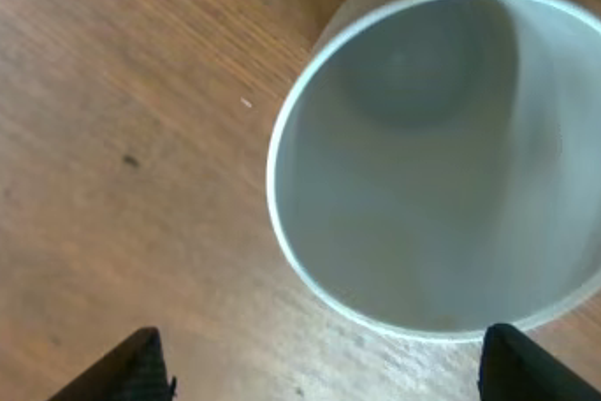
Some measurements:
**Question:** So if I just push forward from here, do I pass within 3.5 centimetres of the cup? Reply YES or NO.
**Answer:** NO

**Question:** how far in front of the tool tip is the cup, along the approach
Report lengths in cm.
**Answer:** 9.4

